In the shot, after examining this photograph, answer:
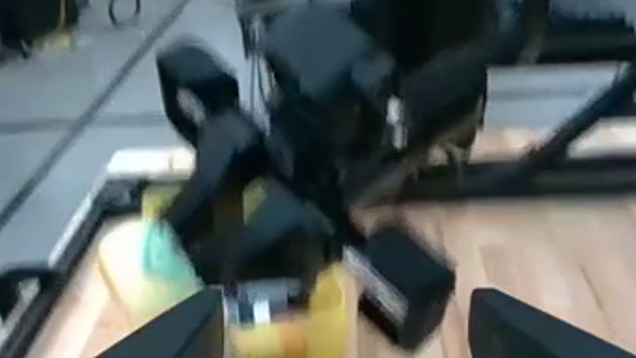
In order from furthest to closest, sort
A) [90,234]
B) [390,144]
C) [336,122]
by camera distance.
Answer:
[90,234] → [390,144] → [336,122]

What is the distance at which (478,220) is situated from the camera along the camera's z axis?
68.6cm

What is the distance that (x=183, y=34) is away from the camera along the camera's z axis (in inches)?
168.31

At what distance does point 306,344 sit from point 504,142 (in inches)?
17.26

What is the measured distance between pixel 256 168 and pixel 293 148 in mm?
28

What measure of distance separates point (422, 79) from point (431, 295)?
0.107 meters

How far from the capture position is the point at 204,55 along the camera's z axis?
0.310m

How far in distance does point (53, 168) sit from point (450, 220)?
2466 millimetres

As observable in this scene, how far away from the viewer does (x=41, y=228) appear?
232.7 cm

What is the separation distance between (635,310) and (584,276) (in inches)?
2.22

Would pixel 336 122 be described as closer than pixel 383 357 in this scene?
Yes

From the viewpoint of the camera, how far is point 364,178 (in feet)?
0.917

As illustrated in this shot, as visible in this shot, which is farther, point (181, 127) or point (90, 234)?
point (90, 234)

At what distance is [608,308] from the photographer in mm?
551

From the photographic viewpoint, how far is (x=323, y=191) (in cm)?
26.8

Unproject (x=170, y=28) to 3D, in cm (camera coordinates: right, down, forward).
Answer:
(-108.1, -109.3, 441.2)

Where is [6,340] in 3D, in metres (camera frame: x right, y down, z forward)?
(-0.298, 0.154, 0.557)

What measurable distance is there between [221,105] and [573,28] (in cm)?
83.2

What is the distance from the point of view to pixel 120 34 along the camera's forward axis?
440.4 cm

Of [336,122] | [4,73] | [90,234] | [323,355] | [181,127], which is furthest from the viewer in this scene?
[4,73]

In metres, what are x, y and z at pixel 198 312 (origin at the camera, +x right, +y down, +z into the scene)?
(-0.019, 0.021, 0.093)

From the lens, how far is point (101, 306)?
0.612 m

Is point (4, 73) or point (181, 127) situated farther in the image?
point (4, 73)
